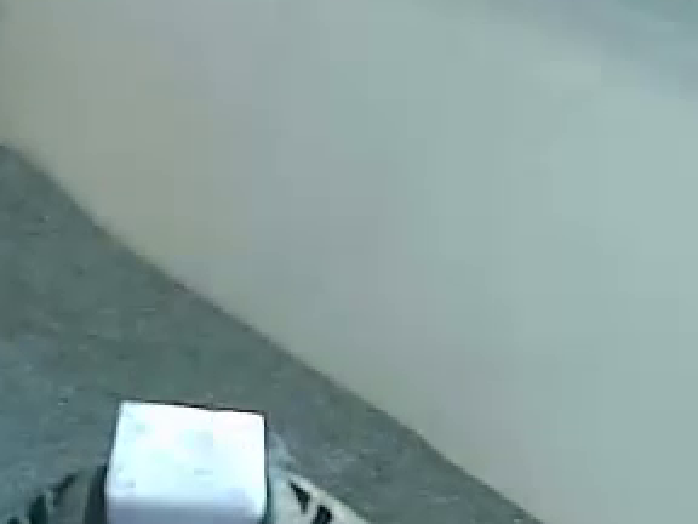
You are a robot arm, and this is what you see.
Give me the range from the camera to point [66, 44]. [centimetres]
66.6 cm from the camera.
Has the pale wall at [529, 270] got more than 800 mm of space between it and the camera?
Nope.
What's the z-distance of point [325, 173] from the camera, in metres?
Its depth is about 0.555 m.
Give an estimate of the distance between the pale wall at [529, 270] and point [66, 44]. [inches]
They're about 13.2 in apart.
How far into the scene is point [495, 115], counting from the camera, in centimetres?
It's roughly 48.3 cm from the lens.
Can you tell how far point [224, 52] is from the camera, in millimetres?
That's 579 mm.
